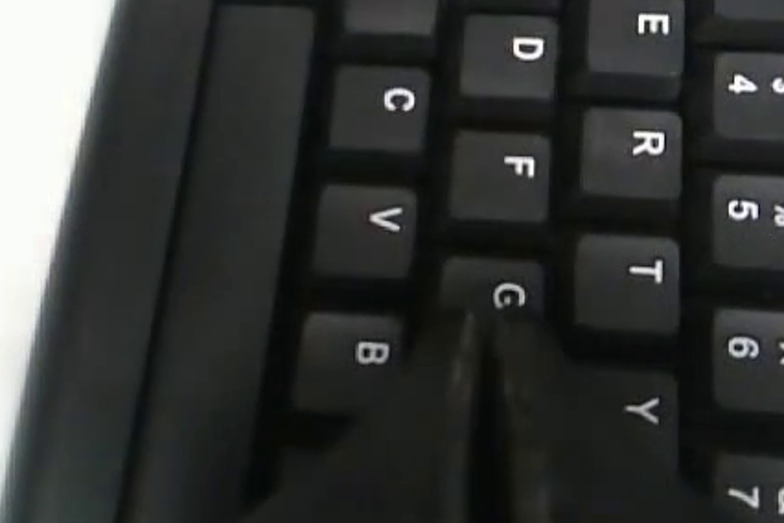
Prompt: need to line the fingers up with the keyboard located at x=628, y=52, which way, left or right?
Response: right

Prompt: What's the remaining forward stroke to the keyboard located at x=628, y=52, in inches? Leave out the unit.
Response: 1.3

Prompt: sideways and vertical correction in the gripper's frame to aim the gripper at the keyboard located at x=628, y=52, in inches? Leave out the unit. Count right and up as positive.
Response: 0.9, 1.6

